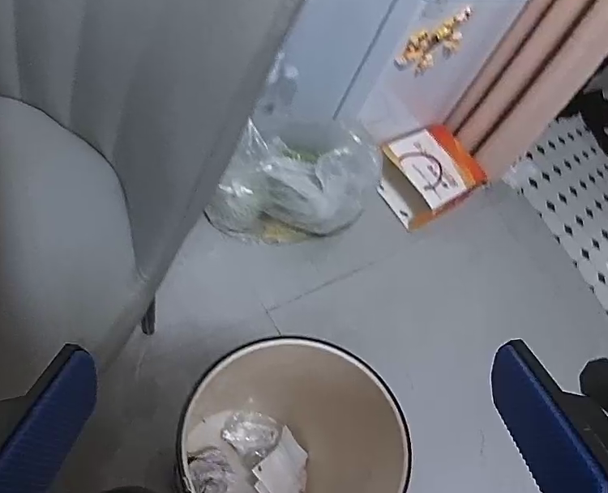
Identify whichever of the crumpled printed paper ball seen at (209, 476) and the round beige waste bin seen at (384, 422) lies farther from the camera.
The crumpled printed paper ball is further away.
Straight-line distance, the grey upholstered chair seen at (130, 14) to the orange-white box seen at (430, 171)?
Just about 94 centimetres.
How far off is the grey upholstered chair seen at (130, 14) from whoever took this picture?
Roughly 40 centimetres from the viewpoint.
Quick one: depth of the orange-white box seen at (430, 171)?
Looks like 121 centimetres.
